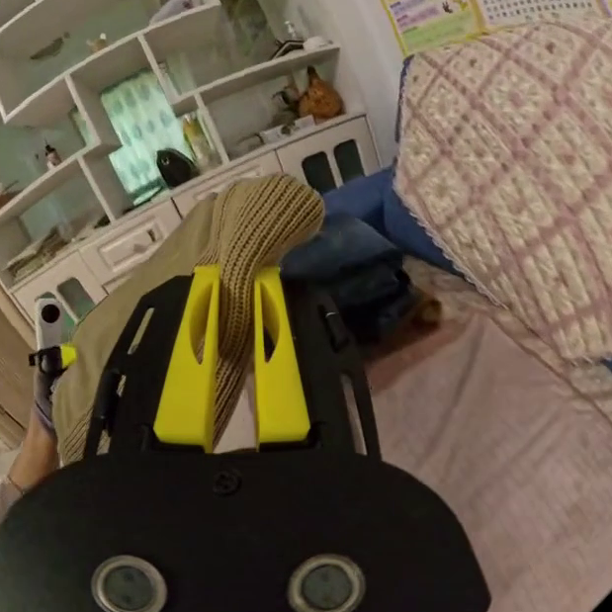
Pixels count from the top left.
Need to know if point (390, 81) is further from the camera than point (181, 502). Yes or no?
Yes.
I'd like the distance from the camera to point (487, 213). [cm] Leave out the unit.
56.1
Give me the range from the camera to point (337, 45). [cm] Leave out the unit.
98.5
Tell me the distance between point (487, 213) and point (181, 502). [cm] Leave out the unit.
72.7
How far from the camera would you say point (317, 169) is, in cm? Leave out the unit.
127.0
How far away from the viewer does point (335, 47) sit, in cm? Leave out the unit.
99.1
